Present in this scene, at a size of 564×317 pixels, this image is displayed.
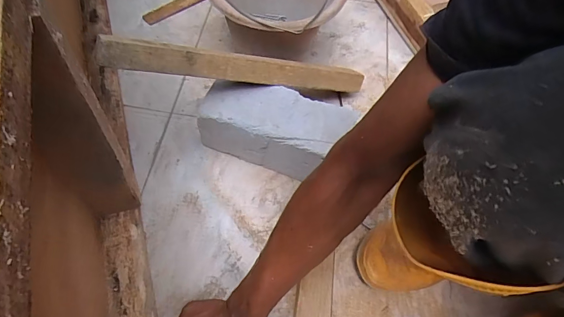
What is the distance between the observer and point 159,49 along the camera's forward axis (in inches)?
17.66

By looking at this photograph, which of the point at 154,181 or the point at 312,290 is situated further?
the point at 154,181

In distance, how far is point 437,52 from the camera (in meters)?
0.264

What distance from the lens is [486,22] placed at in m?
0.223

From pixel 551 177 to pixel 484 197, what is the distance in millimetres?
31

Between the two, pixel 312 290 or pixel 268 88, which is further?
pixel 268 88

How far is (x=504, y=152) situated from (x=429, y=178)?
5.6 centimetres

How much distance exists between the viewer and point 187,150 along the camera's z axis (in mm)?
615

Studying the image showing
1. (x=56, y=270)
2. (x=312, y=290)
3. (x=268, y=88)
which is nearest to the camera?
(x=56, y=270)

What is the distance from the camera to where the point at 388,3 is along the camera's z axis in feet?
2.586

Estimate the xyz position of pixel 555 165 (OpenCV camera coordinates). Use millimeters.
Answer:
(122, 3, 163)

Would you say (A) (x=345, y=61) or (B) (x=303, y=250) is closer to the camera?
(B) (x=303, y=250)

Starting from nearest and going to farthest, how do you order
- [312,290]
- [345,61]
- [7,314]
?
[7,314]
[312,290]
[345,61]

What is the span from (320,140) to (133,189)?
0.894 ft

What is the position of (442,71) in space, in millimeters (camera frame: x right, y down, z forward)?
(117, -64, 263)

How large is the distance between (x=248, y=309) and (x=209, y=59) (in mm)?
330

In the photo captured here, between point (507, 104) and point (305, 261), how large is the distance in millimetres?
269

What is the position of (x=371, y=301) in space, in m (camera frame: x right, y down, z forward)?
(0.129, 0.207, 0.515)

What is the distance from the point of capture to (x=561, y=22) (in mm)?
188

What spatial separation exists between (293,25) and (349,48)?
0.831 ft

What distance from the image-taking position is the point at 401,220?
0.401 m

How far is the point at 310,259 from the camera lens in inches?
15.48

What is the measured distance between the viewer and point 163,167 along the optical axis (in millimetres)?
591
